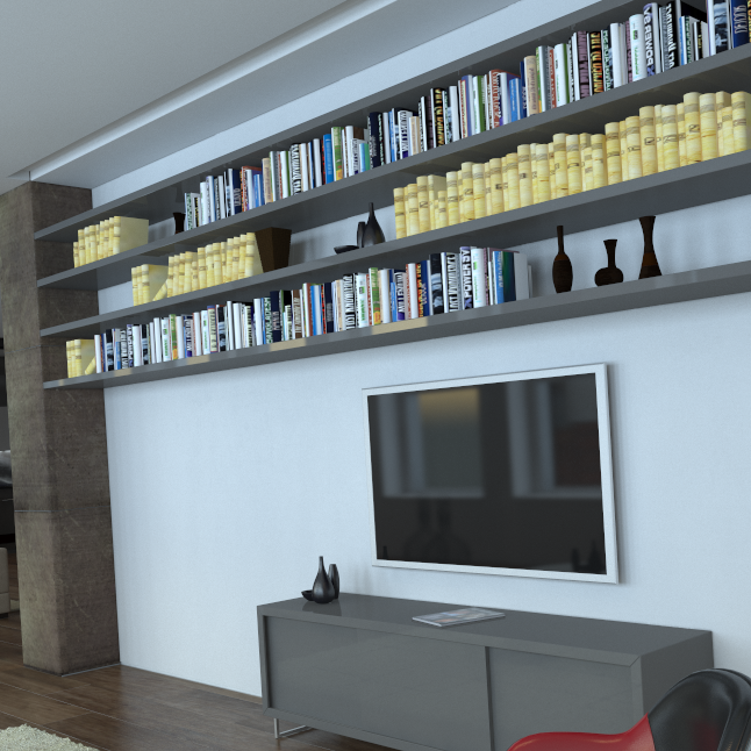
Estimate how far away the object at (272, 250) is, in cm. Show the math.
Edge pixels: (272, 227), (272, 270)
True span ≈ 20.0 cm
Span in the image = 270 − 227 = 43 px
Focal length ≈ 1030 px
Depth = focal length × true span ÷ span in the image = 1030 × 20.0 ÷ 43 = 479.1 cm
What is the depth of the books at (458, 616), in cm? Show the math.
Edge pixels: (412, 619), (505, 615)
True span ≈ 36.6 cm
Span in the image = √((505 − 412)² + (619 − 615)²) = 93 px
Depth = focal length × true span ÷ span in the image = 1030 × 36.6 ÷ 93 = 405.4 cm
